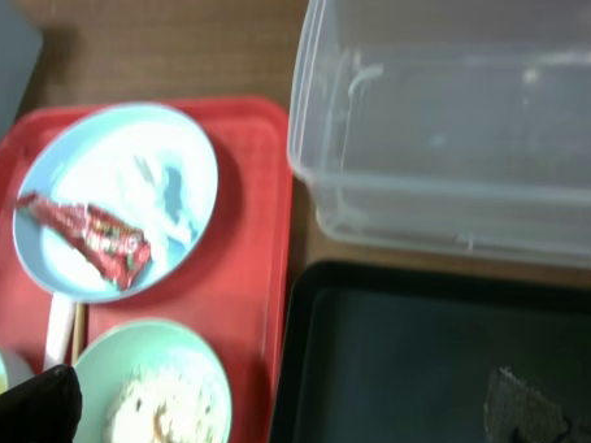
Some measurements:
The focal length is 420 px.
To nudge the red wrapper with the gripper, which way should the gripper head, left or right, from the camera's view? left
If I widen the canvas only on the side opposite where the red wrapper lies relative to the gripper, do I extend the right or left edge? right
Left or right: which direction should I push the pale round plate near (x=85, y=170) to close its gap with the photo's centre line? right
